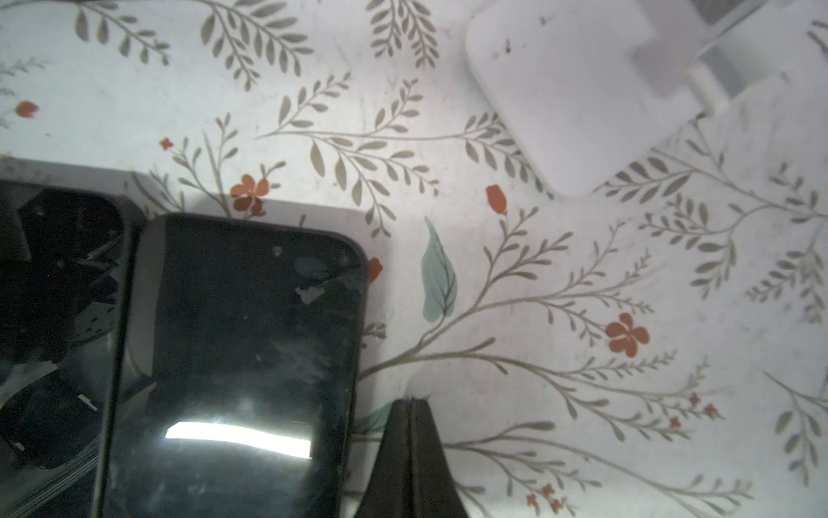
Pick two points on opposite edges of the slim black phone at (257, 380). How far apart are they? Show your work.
Real size: about 7.0 cm
Endpoints: (122, 362), (353, 393)
Size in the image = sqrt((353 - 122)^2 + (393 - 362)^2) = 233 px
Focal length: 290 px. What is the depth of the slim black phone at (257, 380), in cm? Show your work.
Depth = focal length * real size / size in the image = 290 * 7.0 / 233 = 8.7 cm
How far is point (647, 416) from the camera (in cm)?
10.1
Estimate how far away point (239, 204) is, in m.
0.10
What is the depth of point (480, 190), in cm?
10.2
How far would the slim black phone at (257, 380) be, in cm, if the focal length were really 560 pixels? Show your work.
Depth = focal length * real size / size in the image = 560 * 7.0 / 233 = 16.8 cm
